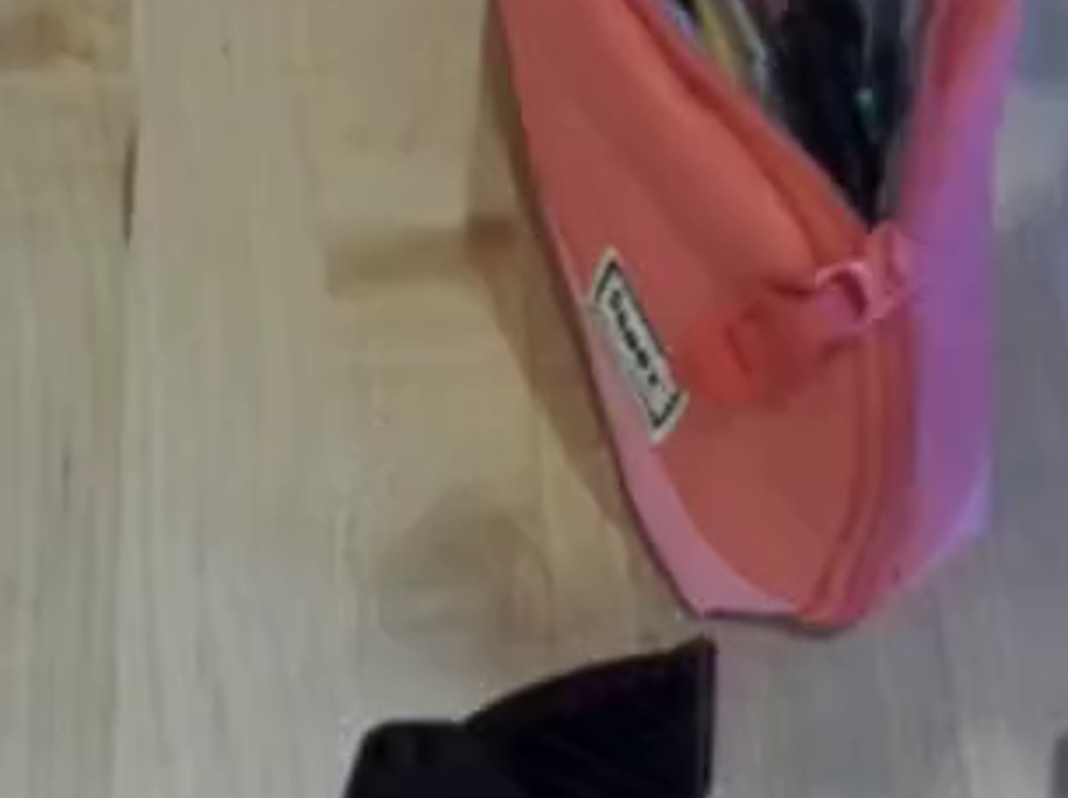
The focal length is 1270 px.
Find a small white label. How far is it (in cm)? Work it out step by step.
Location: (628, 327)
Edge pixels: (600, 266), (672, 426)
Apparent span = sqrt((672 - 600)**2 + (426 - 266)**2) = 175 px
Physical span ~ 3.6 cm
Depth = focal length * physical span / apparent span = 1270 * 3.6 / 175 = 26.1 cm
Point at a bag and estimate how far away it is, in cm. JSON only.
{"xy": [789, 323], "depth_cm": 21.8}
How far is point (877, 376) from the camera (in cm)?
21.6
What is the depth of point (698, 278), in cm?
23.4
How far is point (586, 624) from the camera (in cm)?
28.2
